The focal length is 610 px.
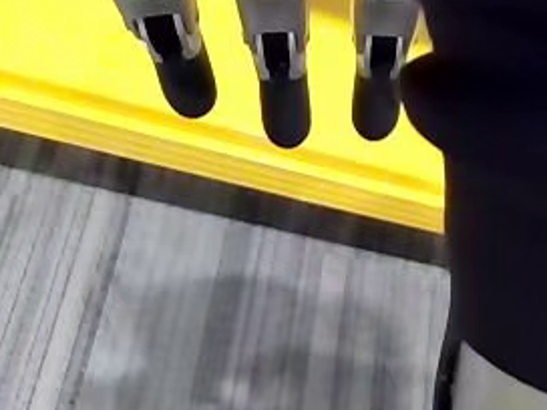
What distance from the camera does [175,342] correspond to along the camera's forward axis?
2.015 ft

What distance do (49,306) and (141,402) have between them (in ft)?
0.411

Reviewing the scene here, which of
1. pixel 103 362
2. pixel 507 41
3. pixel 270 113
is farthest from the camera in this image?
pixel 103 362

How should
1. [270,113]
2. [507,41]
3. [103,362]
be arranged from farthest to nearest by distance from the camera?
1. [103,362]
2. [270,113]
3. [507,41]

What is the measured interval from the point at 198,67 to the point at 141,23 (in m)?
0.029

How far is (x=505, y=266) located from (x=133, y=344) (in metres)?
0.584

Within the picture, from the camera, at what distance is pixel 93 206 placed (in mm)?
660

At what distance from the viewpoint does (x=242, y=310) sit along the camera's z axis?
0.628 meters

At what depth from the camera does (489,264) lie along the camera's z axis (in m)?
0.064

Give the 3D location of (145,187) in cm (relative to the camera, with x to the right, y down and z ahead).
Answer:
(-12.8, -1.7, 66.9)

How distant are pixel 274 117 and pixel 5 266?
504 mm

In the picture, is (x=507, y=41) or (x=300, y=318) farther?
(x=300, y=318)

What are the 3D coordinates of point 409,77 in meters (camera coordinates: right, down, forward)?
(0.014, -0.014, 0.063)

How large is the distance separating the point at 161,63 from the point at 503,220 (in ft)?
0.415

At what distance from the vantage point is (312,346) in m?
0.619

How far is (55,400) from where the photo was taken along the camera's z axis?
59.0 cm

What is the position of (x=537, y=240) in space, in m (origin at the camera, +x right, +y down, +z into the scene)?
(0.026, 0.004, 0.057)

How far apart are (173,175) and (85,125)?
0.207 meters

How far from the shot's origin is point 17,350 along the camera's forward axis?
1.983 ft

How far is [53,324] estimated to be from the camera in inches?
24.20

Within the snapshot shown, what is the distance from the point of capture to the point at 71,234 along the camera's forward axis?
64.7cm

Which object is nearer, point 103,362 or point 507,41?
point 507,41
